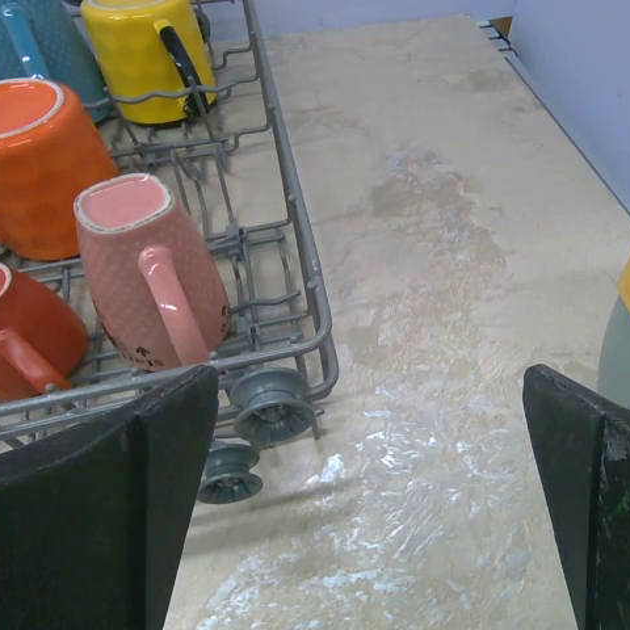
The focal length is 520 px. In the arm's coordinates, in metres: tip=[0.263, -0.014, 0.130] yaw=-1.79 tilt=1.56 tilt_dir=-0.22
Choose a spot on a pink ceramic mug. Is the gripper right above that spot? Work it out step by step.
Pink ceramic mug: pixel (122, 251)
Where the gripper would land: (378, 515)
Offset right in the picture ≈ -0.111 m
Offset up in the picture ≈ 0.086 m
Picture right, in the arm's axes = (cos(yaw), sin(yaw)) = (cos(-1.79), sin(-1.79)) = (-0.217, -0.976)
Picture up, in the arm's axes = (-sin(yaw), cos(yaw)) = (0.976, -0.217)
Move = offset right × picture right + offset up × picture up = -0.111 × (-0.217, -0.976) + 0.086 × (0.976, -0.217) = (0.108, 0.090) m
New position = tip + move = (0.263, -0.014) + (0.108, 0.090) = (0.371, 0.076) m
Distance to move = √(0.108² + 0.090²) = 0.141 m
Lined up (within 0.02 m)? 0.141 ≥ 0.02, so no
